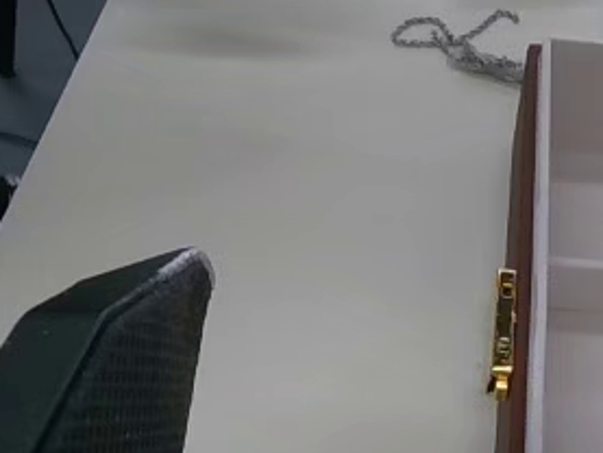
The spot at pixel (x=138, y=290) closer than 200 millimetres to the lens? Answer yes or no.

yes

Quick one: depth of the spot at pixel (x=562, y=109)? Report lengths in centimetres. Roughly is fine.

approximately 30 centimetres

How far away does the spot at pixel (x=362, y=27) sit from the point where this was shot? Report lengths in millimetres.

approximately 377 millimetres

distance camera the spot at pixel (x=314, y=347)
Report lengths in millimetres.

approximately 280 millimetres

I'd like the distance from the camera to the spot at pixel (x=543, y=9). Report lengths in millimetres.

approximately 378 millimetres

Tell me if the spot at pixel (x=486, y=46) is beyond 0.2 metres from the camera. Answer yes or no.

yes

